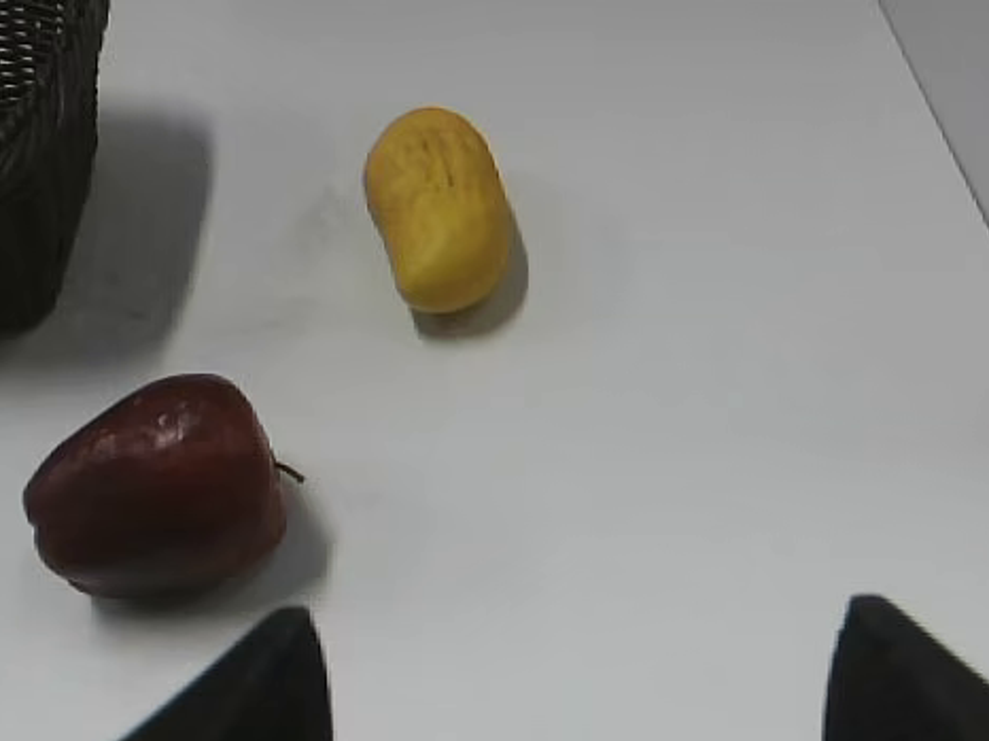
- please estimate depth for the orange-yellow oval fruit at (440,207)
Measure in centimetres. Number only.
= 47.0
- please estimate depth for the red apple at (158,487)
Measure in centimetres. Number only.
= 35.3
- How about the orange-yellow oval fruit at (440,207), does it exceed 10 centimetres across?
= No
